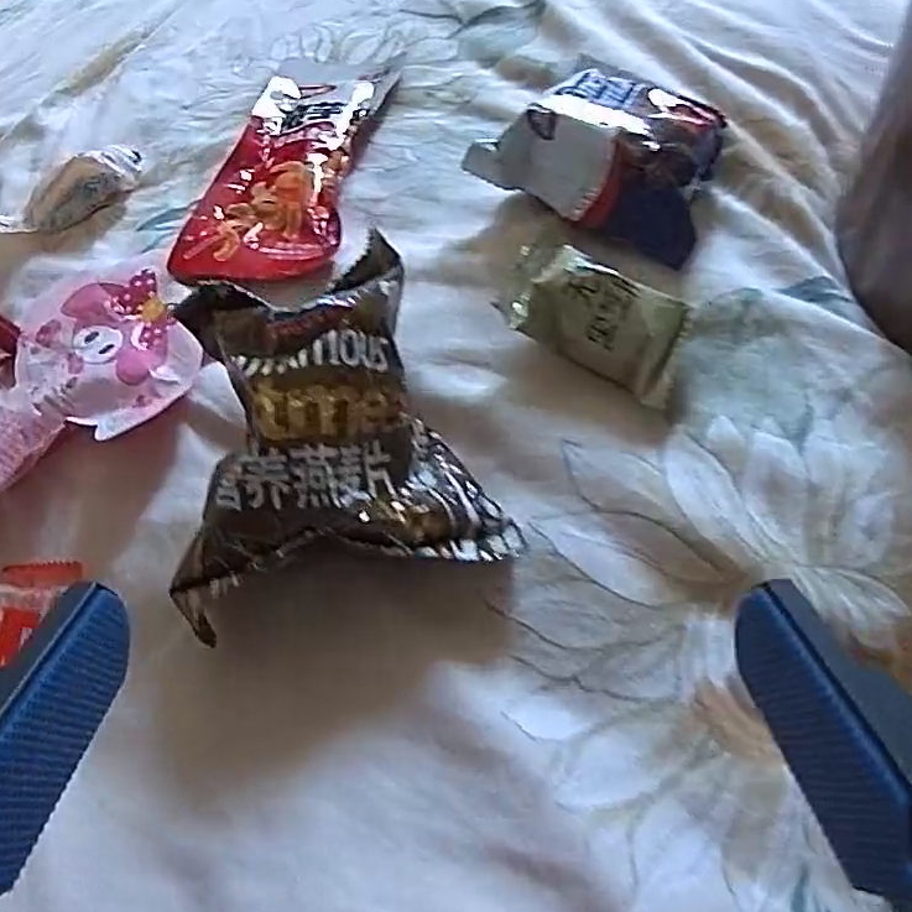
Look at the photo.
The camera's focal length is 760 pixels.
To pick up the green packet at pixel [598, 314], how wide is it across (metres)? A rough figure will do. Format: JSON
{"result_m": 0.03}
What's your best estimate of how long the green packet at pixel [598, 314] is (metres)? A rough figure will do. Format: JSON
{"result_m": 0.04}
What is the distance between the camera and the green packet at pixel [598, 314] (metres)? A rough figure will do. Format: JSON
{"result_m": 0.20}
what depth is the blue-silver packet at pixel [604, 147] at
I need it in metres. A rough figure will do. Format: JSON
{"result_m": 0.22}
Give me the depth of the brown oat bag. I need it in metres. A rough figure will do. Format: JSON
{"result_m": 0.16}
